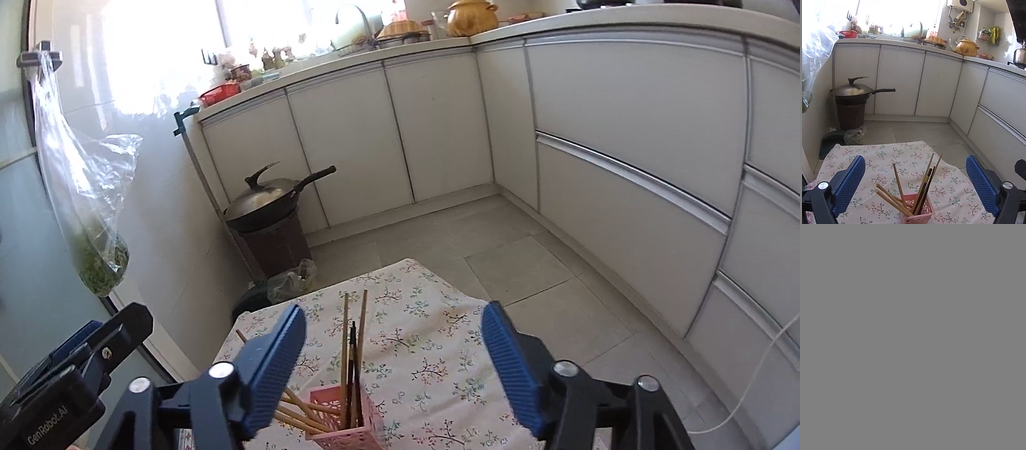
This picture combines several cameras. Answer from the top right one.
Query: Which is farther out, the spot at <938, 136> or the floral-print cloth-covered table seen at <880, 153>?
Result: The spot at <938, 136>
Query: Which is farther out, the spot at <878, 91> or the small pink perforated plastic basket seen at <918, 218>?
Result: The spot at <878, 91>
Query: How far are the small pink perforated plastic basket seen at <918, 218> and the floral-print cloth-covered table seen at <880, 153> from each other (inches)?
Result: 13.9 inches
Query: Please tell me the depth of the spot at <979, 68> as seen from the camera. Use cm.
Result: 105.6 centimeters
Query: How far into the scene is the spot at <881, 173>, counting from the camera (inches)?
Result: 18.6 inches
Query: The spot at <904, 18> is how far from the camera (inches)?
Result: 59.1 inches
